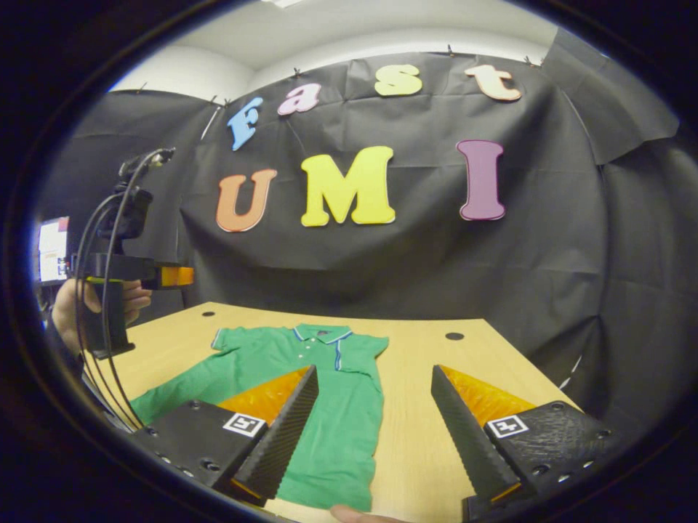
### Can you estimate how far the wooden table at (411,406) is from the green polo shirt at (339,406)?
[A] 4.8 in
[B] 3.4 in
A

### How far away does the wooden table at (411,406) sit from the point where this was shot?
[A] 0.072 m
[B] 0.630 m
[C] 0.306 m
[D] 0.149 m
C

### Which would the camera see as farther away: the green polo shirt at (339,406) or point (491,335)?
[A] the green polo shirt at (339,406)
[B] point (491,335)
B

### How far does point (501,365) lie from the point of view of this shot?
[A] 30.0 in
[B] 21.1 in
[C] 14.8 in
C

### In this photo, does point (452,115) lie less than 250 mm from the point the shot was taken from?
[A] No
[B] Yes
A

